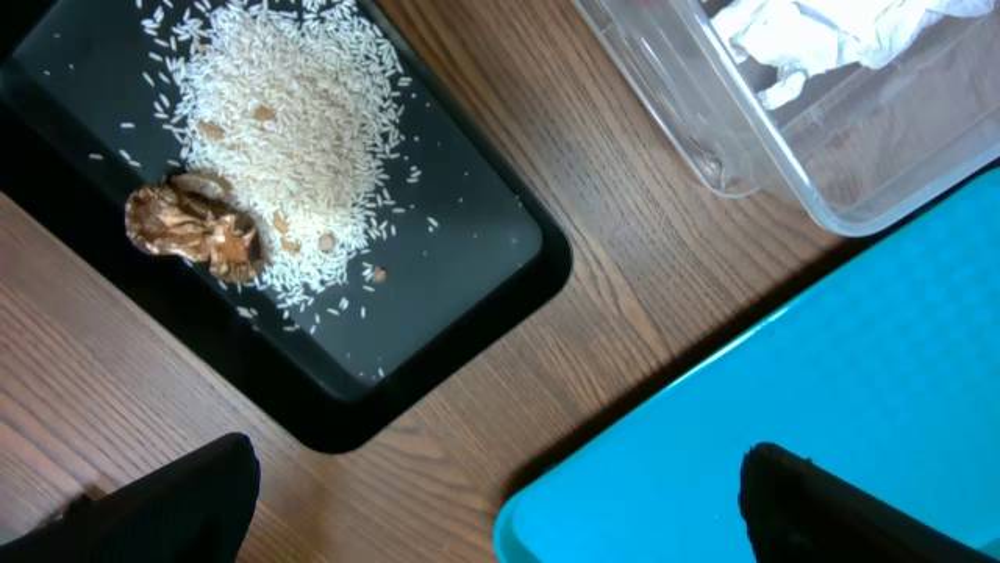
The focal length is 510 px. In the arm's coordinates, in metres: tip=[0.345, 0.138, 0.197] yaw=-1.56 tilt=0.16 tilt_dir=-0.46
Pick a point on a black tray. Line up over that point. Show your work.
Black tray: at (477, 272)
Going straight down, the gripper lands at: (476, 232)
Offset right in the image ~ 0.001 m
Offset up in the image ~ -0.024 m
Image right, in the arm's axes = (cos(yaw), sin(yaw)) = (cos(-1.56), sin(-1.56)) = (0.011, -1.000)
Image up, in the arm's axes = (-sin(yaw), cos(yaw)) = (1.000, 0.011)
Move = offset right * image right + offset up * image up = 0.001 * (0.011, -1.000) + (-0.024) * (1.000, 0.011) = (-0.024, -0.001) m
Goal = tip + move = (0.345, 0.138) + (-0.024, -0.001) = (0.321, 0.137) m
Distance to move = sqrt((-0.024)**2 + (-0.001)**2) = 0.024 m
Lined up before moving (within 0.02 m)? 0.024 >= 0.02, so no
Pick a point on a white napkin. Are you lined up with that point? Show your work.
White napkin: at (803, 36)
Going straight down, the gripper lands at: (476, 232)
Offset right in the image ~ 0.148 m
Offset up in the image ~ 0.098 m
Image right, in the arm's axes = (cos(yaw), sin(yaw)) = (cos(-1.56), sin(-1.56)) = (0.011, -1.000)
Image up, in the arm's axes = (-sin(yaw), cos(yaw)) = (1.000, 0.011)
Move = offset right * image right + offset up * image up = 0.148 * (0.011, -1.000) + 0.098 * (1.000, 0.011) = (0.100, -0.147) m
Goal = tip + move = (0.345, 0.138) + (0.100, -0.147) = (0.445, -0.009) m
Distance to move = sqrt(0.100**2 + (-0.147)**2) = 0.178 m
Lined up (within 0.02 m)? 0.178 >= 0.02, so no
